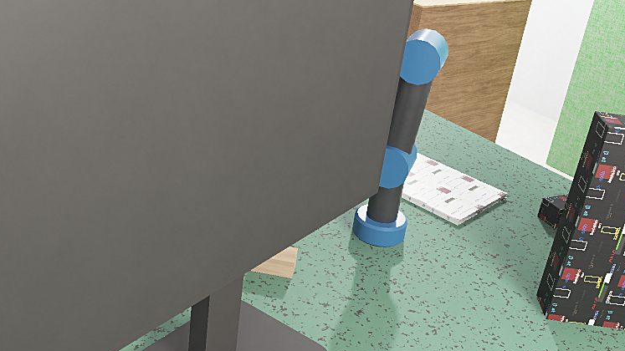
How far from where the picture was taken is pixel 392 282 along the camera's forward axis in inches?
40.95

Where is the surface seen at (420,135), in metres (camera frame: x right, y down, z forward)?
(0.233, -0.086, 1.561)

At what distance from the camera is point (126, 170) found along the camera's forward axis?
57.9 centimetres

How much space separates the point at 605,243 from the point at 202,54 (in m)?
0.620

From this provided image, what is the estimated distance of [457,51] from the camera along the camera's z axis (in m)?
2.385

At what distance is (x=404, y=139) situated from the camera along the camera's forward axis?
105.9 centimetres

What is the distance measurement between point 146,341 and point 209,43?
1.366 ft

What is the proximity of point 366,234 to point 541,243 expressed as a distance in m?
0.309

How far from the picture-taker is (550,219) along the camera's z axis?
1257 millimetres

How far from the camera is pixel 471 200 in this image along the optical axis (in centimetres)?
129.0

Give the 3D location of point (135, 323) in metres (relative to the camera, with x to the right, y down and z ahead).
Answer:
(-0.161, 0.135, 0.660)

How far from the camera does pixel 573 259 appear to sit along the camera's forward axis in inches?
37.89

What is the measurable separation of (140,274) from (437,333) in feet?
1.497

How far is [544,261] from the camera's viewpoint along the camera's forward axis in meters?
1.150

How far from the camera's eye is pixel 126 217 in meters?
0.599

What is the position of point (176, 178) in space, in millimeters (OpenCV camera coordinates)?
(-119, 3, 634)
